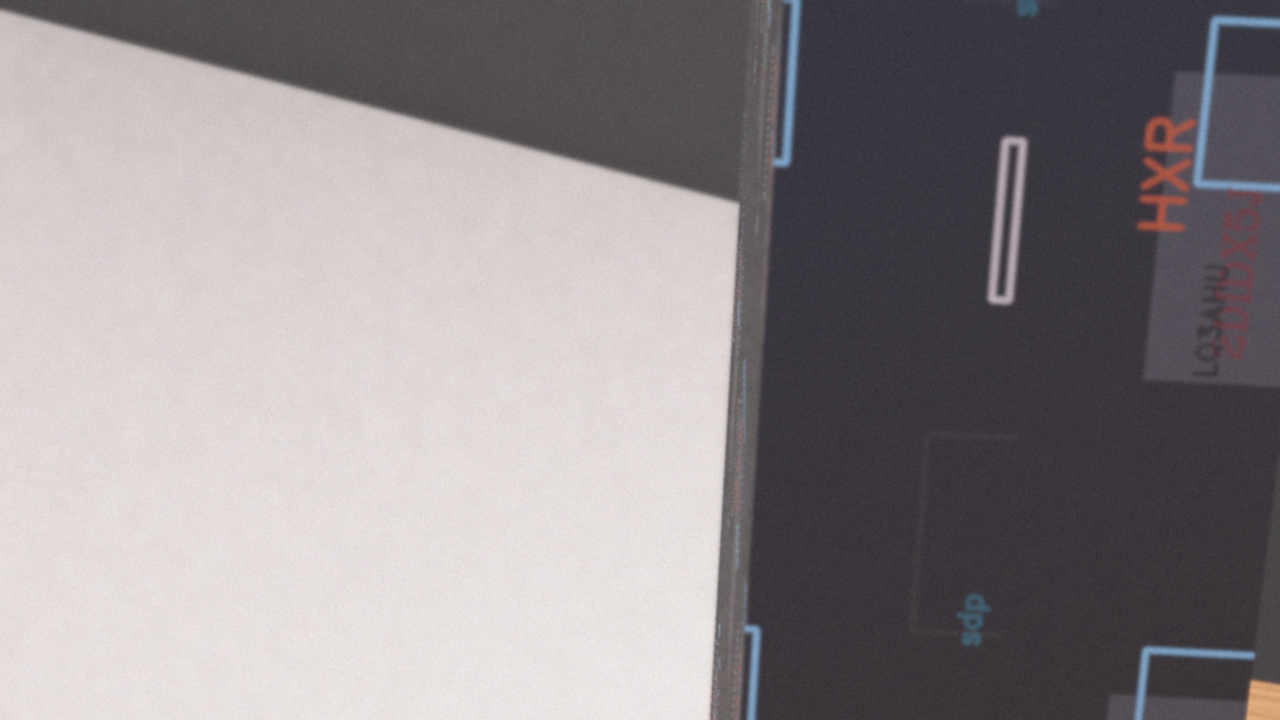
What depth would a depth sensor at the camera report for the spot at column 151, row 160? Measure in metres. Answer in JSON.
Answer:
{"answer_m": 3.70}
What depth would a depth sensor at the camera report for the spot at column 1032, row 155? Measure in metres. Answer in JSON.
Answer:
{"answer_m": 0.33}
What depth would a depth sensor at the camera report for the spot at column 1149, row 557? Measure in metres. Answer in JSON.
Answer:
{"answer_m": 0.34}
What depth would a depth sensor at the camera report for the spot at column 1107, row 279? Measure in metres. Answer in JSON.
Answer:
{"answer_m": 0.33}
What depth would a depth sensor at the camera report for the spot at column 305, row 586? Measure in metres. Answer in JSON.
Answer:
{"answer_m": 2.68}
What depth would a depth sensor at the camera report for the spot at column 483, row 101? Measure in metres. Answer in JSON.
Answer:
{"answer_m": 3.83}
